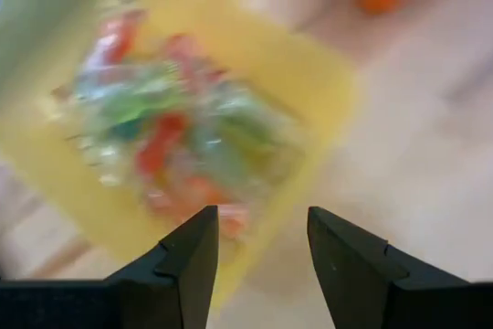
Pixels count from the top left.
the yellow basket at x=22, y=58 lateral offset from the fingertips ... left: 177 mm
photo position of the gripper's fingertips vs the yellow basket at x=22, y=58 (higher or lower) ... lower
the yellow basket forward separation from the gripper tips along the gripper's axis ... 144 mm
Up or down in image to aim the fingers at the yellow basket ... up
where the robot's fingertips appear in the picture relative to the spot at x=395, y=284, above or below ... above
